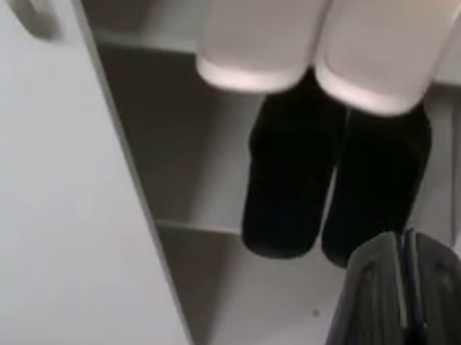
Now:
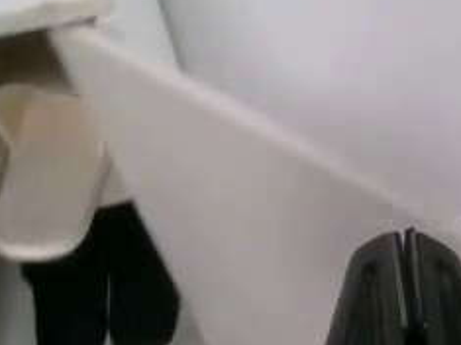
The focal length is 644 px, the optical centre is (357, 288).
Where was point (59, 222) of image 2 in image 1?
[397, 76]
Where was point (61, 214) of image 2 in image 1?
[400, 69]
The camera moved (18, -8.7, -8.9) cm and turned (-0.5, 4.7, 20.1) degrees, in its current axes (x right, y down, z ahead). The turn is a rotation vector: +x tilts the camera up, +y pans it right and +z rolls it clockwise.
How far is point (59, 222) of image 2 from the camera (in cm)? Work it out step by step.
In image 1: (397, 76)
Lens distortion: small
Corrected for the turn = (397, 76) rotated by (0.5, -4.7, -20.1) degrees = (269, 78)
Shift in x = 269 − 59 = 210 px
Pixels from centre = 269 − 357 = -88 px
Depth = (focal length × move right − pixels from centre × move ahead) / shift = (644 × 18 − (-88) × (-8.9)) / 210 = (11592 − 783.2) / 210 = 10808.8 / 210 = 51.5 cm
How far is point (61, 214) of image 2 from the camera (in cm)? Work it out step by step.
In image 1: (400, 69)
Lens distortion: small
Corrected for the turn = (400, 69) rotated by (0.5, -4.7, -20.1) degrees = (269, 70)
Shift in x = 269 − 61 = 208 px
Pixels from centre = 269 − 357 = -88 px
Depth = (focal length × move right − pixels from centre × move ahead) / shift = (644 × 18 − (-88) × (-8.9)) / 208 = (11592 − 783.2) / 208 = 10808.8 / 208 = 52.0 cm
